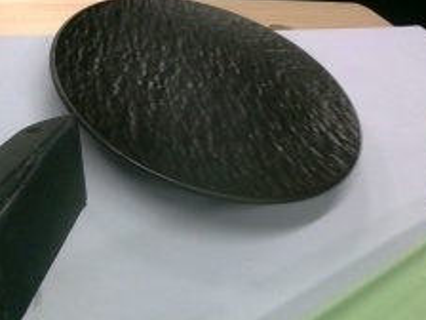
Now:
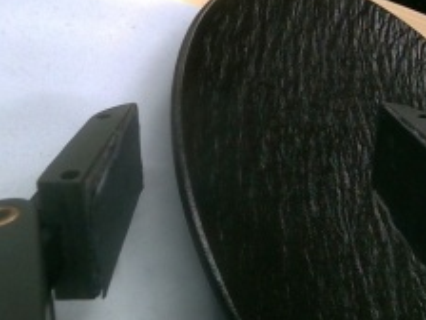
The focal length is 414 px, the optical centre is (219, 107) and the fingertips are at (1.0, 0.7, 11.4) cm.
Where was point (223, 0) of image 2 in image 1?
[71, 22]
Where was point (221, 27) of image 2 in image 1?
[74, 35]
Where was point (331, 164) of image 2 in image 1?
[165, 91]
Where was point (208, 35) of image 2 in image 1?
[65, 40]
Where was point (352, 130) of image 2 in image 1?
[178, 70]
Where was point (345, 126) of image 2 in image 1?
[173, 69]
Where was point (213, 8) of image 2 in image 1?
[67, 27]
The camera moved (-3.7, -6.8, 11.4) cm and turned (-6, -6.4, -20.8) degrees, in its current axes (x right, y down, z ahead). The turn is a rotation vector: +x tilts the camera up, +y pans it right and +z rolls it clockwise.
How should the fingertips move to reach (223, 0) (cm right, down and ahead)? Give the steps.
Same point in image 1: (71, 22)
Lens distortion: small
With the camera's turn undone = (71, 22) rotated by (6, 6.4, 20.8) degrees = (164, -60)
Disparity in y = -60 − 0 = -60 px
Pixels from centre = -60 − 107 = -167 px
Depth = (focal length × move down − pixels from centre × move ahead) ÷ disparity = (414 × (-6.8) − (-167) × 11.4) ÷ (-60) = (-2815.2 − (-1903.8)) ÷ (-60) = -911.4 ÷ (-60) = 15.2 cm
Right of the camera = (x − centre x) × depth ÷ focal length = (223 − 219) × 15.2 ÷ 414 = 0.1 cm
Down from the camera = (y − centre y) × depth ÷ focal length = (0 − 107) × 15.2 ÷ 414 = -3.9 cm
Offset = (right, down, depth) − fingertips = (0.1, -3.9, 15.2) − (1.0, 0.7, 11.4) = (-0.9, -4.6, 3.8) cm
Would the fingertips close on that exact spot? no
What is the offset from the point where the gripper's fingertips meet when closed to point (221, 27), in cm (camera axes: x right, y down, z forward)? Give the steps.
Same point in image 1: (74, 35)
Lens distortion: small
With the camera's turn undone = (74, 35) rotated by (6, 6.4, 20.8) degrees = (162, -46)
Disparity in y = -46 − 27 = -73 px
Pixels from centre = -46 − 107 = -153 px
Depth = (focal length × move down − pixels from centre × move ahead) ÷ disparity = (414 × (-6.8) − (-153) × 11.4) ÷ (-73) = (-2815.2 − (-1744.2)) ÷ (-73) = -1071 ÷ (-73) = 14.7 cm
Right of the camera = (x − centre x) × depth ÷ focal length = (221 − 219) × 14.7 ÷ 414 = 0.1 cm
Down from the camera = (y − centre y) × depth ÷ focal length = (27 − 107) × 14.7 ÷ 414 = -2.8 cm
Offset = (right, down, depth) − fingertips = (0.1, -2.8, 14.7) − (1.0, 0.7, 11.4) = (-0.9, -3.5, 3.3) cm
Would the fingertips close on that exact spot? no
